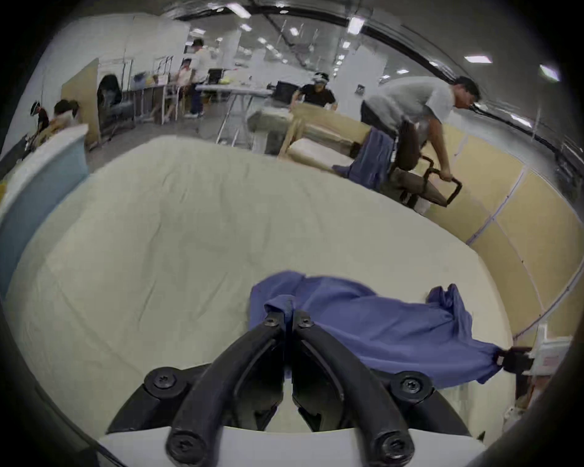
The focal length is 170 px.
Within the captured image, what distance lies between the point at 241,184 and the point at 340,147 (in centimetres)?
131.7

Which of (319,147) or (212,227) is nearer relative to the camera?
(212,227)

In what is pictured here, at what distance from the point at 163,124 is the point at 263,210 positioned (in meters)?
3.362

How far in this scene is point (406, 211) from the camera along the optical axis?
25.00 inches

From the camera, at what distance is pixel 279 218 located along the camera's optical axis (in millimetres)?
369

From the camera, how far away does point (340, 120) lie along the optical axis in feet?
1.987

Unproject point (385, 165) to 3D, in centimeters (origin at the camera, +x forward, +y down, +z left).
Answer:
(74.7, -33.5, -46.5)

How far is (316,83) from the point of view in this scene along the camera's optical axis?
78.02 inches

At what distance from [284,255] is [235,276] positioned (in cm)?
9.3

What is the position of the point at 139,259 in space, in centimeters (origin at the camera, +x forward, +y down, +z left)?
(20.9, 4.1, 24.5)

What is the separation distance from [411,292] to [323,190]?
1.217 feet

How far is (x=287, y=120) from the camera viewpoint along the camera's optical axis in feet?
4.496

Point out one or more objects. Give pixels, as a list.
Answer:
- shirt (379,329)

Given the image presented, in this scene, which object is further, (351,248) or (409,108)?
(409,108)

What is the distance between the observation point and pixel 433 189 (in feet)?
2.996

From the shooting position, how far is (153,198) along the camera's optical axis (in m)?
0.303

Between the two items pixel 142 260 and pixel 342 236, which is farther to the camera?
pixel 342 236

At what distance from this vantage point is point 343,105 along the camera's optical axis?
15.227ft
